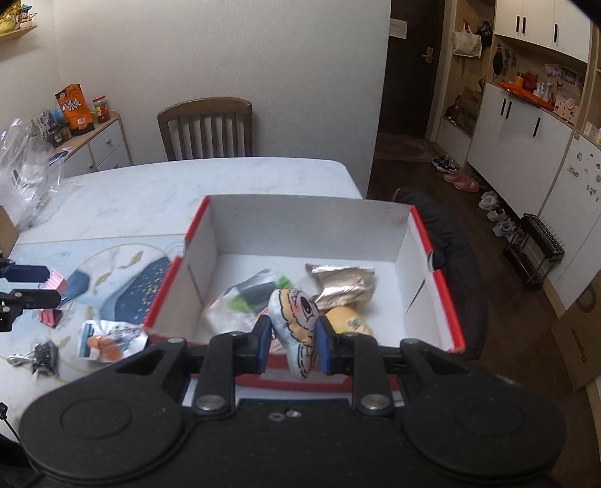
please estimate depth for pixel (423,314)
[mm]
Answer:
284
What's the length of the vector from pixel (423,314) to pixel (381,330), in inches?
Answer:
2.6
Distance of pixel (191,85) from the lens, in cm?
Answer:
103.0
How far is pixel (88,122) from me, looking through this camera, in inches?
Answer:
35.8
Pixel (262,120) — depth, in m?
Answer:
1.188
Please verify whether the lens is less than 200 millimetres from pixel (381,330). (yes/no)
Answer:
no
